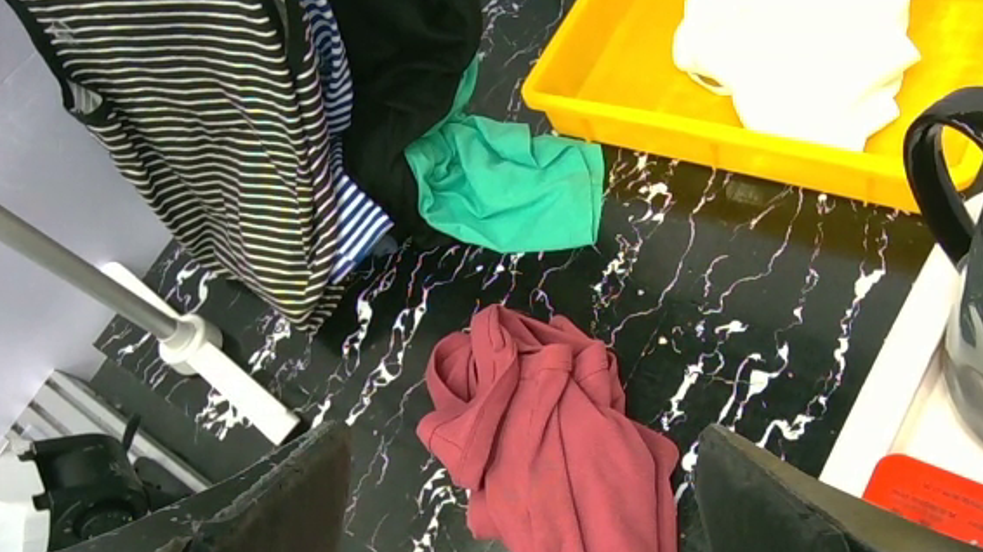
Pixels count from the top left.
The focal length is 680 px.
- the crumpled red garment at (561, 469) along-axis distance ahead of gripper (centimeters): 15.3
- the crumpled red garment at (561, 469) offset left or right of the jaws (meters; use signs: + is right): 0.028
